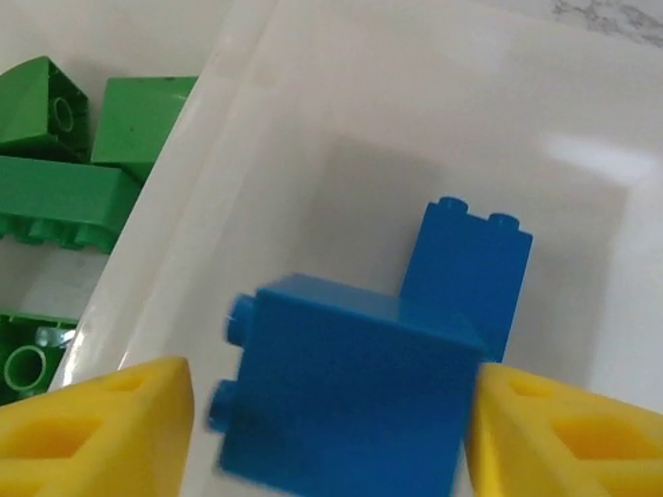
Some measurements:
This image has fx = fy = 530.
- Would the green lego at (30, 113) have to move rightward in the picture to reach its centre?
- Yes.
- Which way, left or right in the camera view, would the green brick at (140, 109) need to slide to close the horizontal gap with the green lego at (30, 113)?
- Left.
- Would a hand coming straight in from the left edge of the frame pass the green brick at (140, 109)'s horizontal position before reaching the blue lego at (346, 407)'s?
- Yes.
- If two balls were rolled at equal speed straight from the camera, one to the green brick at (140, 109) and one to the blue lego at (346, 407), which object would be hit first, the blue lego at (346, 407) or the green brick at (140, 109)?
- The blue lego.
- Suppose a depth-based mist overlay is applied to the picture. Which of the blue lego at (346, 407) or the green lego at (30, 113) would be hidden less by the mist?
- The blue lego.
